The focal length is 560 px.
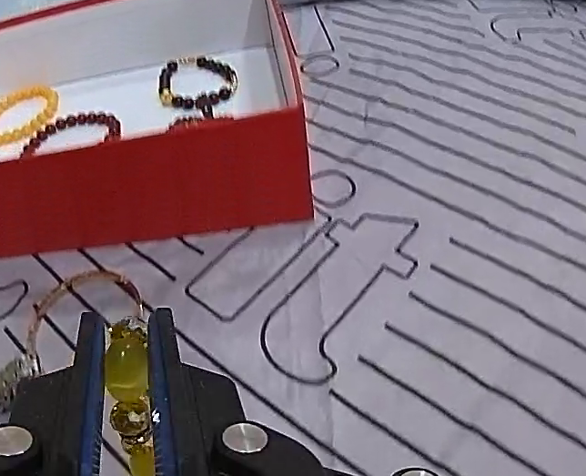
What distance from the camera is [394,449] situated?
7.90 inches

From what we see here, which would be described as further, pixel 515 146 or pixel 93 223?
pixel 515 146

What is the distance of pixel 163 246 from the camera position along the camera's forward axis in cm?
27.5

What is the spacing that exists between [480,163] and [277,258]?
0.410ft

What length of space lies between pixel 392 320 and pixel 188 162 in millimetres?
112

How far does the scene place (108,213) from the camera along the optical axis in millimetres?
260

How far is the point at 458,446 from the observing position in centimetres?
19.8

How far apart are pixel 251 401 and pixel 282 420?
15 mm

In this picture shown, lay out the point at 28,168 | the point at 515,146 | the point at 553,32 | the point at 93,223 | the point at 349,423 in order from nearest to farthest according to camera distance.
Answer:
the point at 349,423
the point at 28,168
the point at 93,223
the point at 515,146
the point at 553,32

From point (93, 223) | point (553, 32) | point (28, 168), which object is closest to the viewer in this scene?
point (28, 168)

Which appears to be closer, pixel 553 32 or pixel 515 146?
pixel 515 146

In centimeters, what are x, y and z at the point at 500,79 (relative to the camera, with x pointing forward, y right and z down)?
(34.5, 14.1, -9.7)

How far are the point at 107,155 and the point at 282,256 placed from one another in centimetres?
9.3

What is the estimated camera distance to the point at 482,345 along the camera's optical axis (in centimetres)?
22.5

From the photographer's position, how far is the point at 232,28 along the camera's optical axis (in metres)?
0.385

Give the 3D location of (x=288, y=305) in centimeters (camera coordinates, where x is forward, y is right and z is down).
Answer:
(24.9, -0.1, 2.9)

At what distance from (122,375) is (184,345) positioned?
0.128 meters

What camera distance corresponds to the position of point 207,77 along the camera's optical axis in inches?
14.77

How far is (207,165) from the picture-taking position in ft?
0.804

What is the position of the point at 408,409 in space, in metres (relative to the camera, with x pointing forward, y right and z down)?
(0.211, 0.047, 0.065)

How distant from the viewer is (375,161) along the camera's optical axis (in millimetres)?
305

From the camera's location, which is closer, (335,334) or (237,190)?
(335,334)

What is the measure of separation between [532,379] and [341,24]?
299 millimetres
